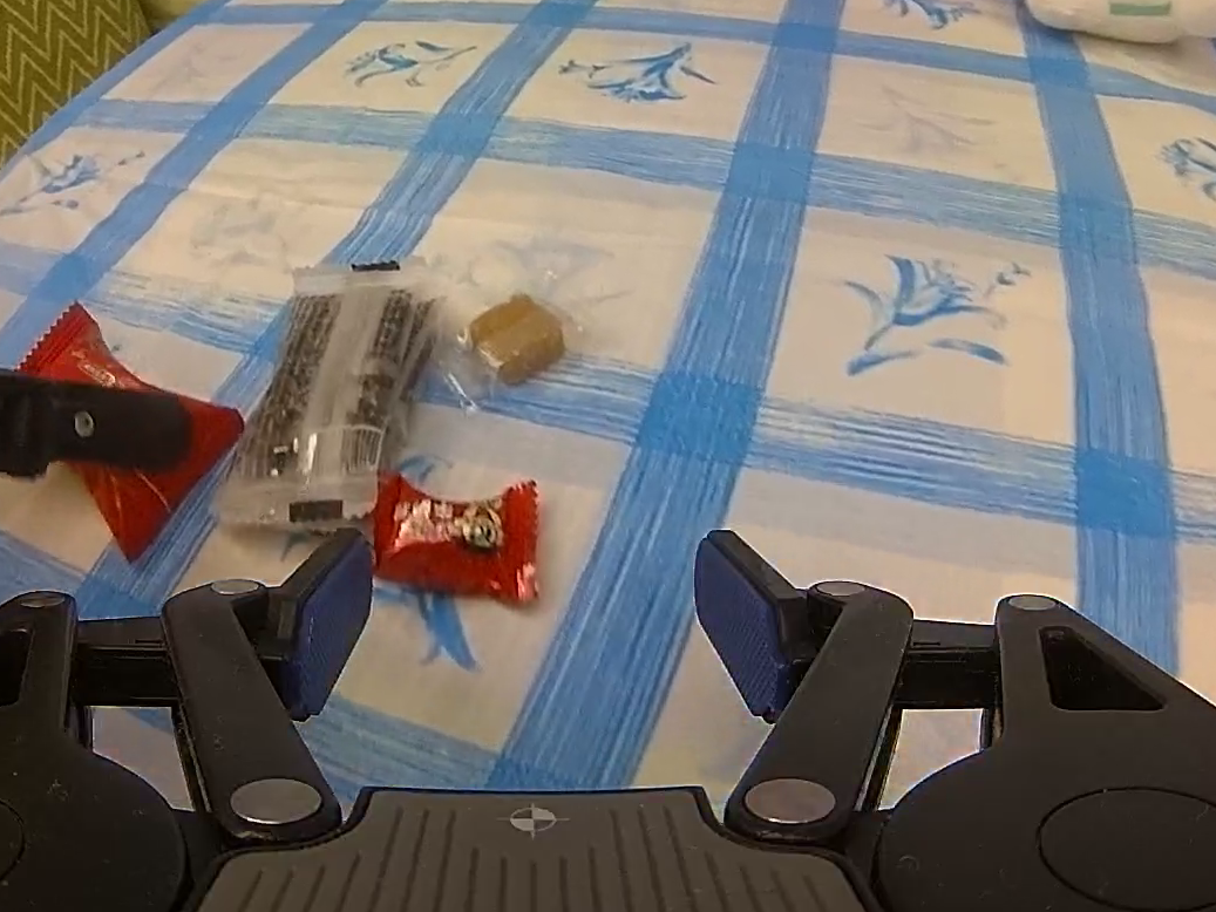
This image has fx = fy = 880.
(1) Tell me if the small brown candy near (517, 334) would slide into a 1.6 inches opening without touching the sides. (Y/N)
Solution: Y
(2) So how far away from us is the small red candy near (133, 498) in this picture? Tell me briefly.
Solution: Maybe 8.3 inches.
